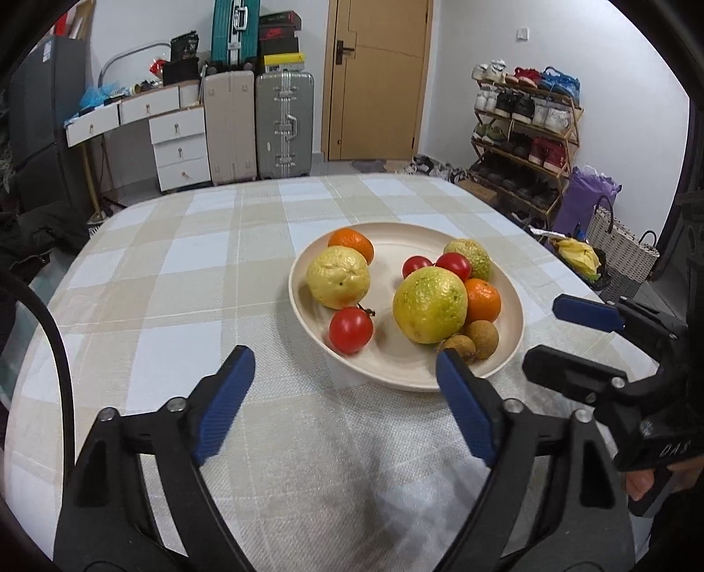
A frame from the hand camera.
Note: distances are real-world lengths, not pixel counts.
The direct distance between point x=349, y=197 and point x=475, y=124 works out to 1.95 m.
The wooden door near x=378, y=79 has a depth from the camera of 1.83 m.
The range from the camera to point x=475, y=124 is 1.69 m.
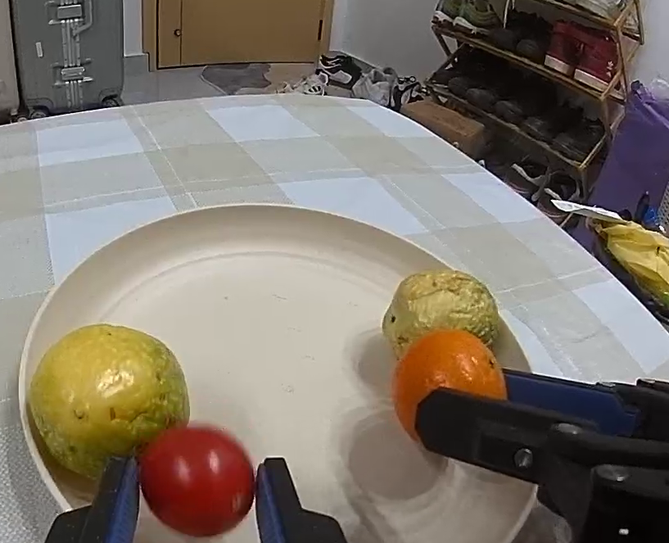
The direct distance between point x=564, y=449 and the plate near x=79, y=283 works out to 0.18 m.
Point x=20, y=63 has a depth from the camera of 1.25 m.
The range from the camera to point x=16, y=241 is 0.23 m.
